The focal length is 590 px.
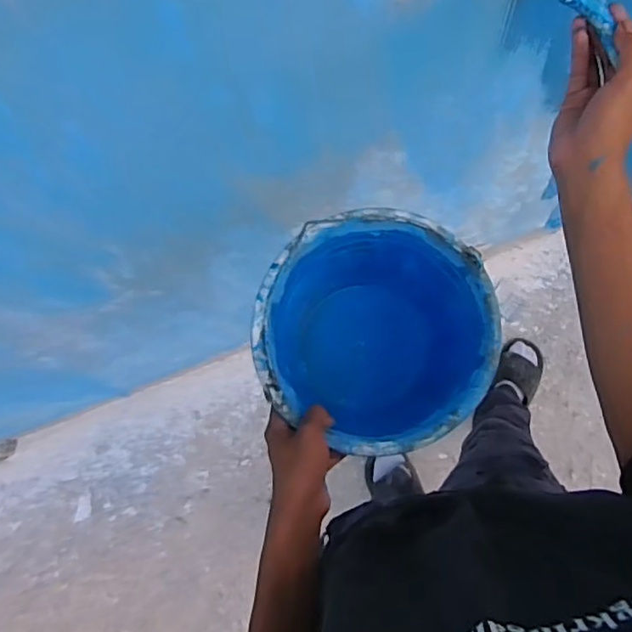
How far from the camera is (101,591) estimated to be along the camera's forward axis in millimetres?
1524

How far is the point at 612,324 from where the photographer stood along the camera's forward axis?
0.433 meters

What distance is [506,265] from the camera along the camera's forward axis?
5.065 ft

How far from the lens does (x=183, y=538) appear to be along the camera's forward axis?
5.141ft

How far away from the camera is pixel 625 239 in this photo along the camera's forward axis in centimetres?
42.8

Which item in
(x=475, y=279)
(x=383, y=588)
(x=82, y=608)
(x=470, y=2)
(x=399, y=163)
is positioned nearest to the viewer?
(x=383, y=588)

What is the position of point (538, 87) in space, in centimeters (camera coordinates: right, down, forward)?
(29.1, -29.7, 71.6)

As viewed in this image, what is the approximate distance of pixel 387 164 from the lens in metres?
0.773

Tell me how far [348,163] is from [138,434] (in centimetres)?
108.3

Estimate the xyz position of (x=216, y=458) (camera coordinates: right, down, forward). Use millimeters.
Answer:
(-256, 375, 1636)

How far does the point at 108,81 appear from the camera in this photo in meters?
0.499

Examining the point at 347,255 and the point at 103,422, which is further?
the point at 103,422

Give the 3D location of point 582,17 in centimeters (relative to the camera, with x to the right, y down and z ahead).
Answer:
(21.8, -24.5, 44.4)

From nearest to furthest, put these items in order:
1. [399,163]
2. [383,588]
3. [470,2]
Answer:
1. [383,588]
2. [470,2]
3. [399,163]

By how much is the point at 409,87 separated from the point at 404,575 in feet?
1.559

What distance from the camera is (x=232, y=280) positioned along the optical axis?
3.132ft

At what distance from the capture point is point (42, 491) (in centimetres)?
154.5

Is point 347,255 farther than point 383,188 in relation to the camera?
No

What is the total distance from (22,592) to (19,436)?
1.199ft

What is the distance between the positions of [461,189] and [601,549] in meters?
0.699

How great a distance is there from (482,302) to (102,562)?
1.298 m

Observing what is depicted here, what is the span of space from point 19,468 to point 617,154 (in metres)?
1.579
